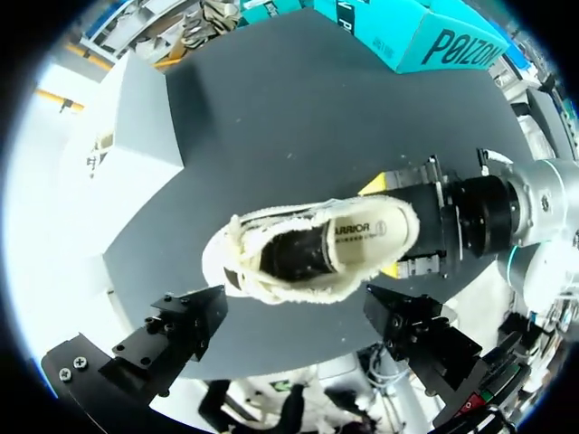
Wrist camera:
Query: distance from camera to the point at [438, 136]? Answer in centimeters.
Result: About 21.4 centimeters from the camera.
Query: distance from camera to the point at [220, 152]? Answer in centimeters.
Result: About 26.2 centimeters from the camera.
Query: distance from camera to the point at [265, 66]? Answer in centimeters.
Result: About 24.9 centimeters from the camera.
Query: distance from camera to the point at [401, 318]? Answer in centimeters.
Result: About 6.5 centimeters from the camera.
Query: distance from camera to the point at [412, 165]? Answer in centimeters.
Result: About 22.3 centimeters from the camera.
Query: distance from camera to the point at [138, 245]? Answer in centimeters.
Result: About 29.0 centimeters from the camera.
